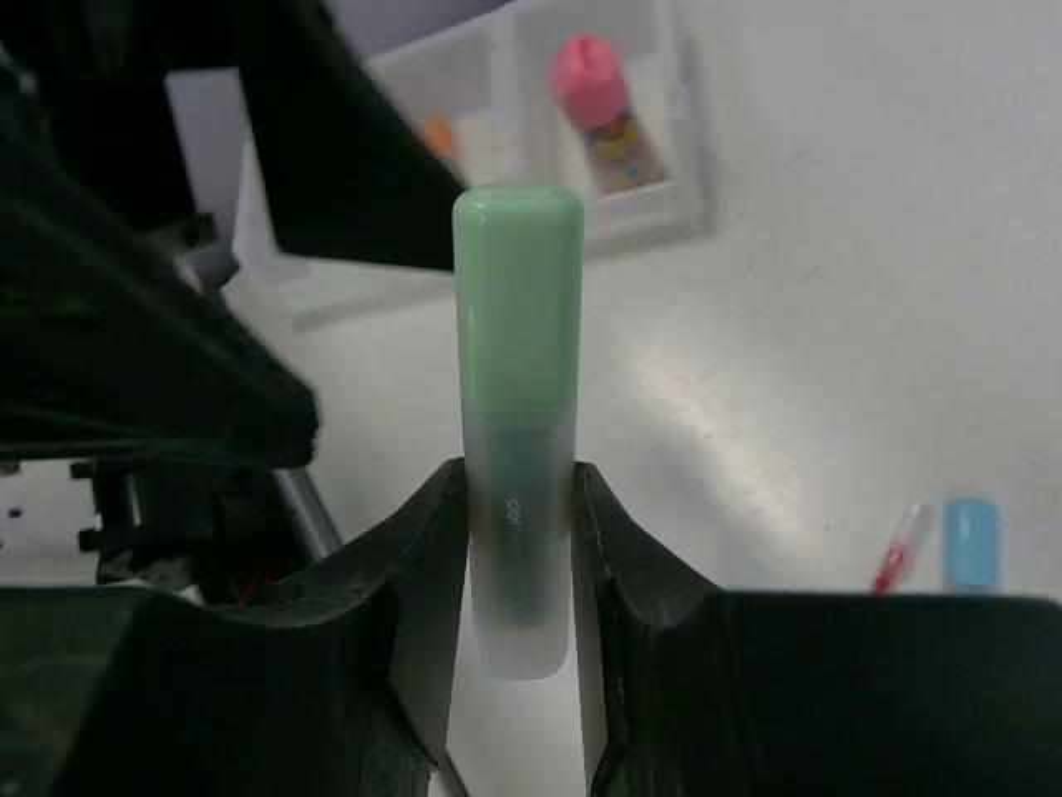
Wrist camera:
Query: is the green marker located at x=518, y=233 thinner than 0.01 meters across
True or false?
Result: False
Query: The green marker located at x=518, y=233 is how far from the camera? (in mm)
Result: Around 113 millimeters
